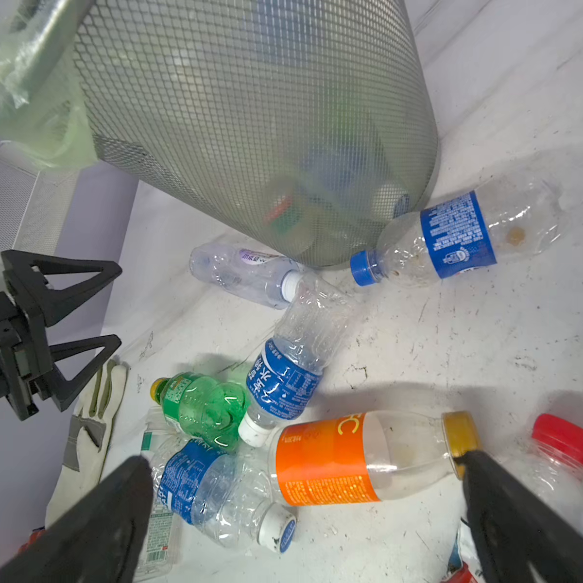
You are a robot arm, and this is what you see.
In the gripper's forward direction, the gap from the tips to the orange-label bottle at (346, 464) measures 9.3 centimetres.
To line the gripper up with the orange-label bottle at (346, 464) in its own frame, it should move 3.4 centimetres to the right and 12.7 centimetres down.
